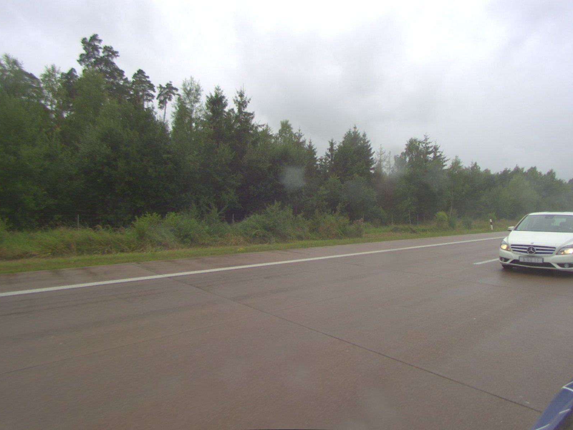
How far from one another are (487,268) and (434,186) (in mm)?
37907

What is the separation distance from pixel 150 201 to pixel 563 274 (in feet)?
78.9

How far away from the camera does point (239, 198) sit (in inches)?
1156

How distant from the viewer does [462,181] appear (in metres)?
52.1

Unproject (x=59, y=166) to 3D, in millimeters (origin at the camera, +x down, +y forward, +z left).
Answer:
(-2954, 22758, 14524)

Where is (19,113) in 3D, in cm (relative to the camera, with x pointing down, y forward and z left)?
(-522, 1906, 1432)

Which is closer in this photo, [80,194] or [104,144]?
[104,144]

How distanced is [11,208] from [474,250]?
22.3 m

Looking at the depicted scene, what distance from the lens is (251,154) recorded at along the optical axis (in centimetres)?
2802

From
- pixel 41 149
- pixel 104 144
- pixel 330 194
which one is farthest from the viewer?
pixel 330 194

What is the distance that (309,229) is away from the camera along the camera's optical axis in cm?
2814

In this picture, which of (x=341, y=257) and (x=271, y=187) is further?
(x=271, y=187)

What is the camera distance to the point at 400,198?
46.2 meters

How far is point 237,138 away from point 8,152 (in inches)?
620

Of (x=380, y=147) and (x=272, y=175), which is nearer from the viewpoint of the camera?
(x=272, y=175)

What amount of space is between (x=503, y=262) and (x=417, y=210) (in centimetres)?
3919

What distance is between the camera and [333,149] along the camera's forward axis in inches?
1691

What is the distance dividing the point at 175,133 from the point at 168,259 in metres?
16.5

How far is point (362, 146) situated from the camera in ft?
154

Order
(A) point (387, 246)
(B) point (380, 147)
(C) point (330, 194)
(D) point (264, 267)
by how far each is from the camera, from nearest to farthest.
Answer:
(D) point (264, 267)
(A) point (387, 246)
(C) point (330, 194)
(B) point (380, 147)

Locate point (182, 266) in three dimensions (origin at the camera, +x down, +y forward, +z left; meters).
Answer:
(1.34, 9.59, 2.79)

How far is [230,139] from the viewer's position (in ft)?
99.3

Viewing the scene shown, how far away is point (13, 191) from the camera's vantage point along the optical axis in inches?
718
